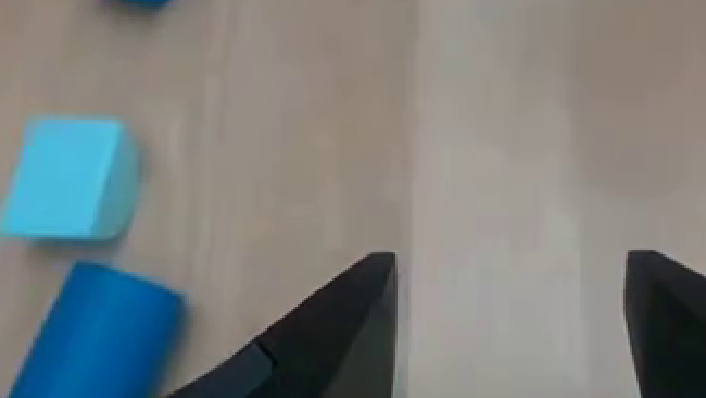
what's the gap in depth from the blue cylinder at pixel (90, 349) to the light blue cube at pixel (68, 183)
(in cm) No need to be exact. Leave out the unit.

3

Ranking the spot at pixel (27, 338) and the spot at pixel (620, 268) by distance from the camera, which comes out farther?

spot at pixel (27, 338)

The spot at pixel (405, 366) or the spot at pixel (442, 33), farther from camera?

spot at pixel (442, 33)

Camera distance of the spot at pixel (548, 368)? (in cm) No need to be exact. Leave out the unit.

18

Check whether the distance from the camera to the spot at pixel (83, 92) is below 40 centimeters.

yes

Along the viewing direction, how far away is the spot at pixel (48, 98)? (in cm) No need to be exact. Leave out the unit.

24

